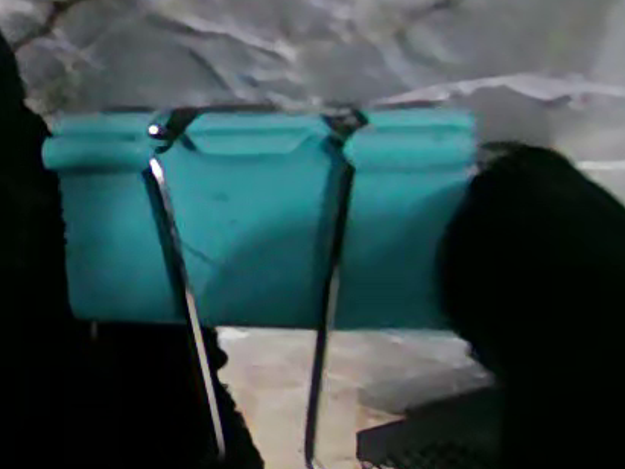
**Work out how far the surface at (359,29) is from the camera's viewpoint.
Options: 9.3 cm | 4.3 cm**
9.3 cm

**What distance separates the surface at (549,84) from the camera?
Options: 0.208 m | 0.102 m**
0.102 m

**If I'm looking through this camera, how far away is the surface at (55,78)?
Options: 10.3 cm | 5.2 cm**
10.3 cm

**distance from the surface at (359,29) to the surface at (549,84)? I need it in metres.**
0.023 m

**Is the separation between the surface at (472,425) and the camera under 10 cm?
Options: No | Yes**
No

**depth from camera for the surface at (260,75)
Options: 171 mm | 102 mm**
102 mm

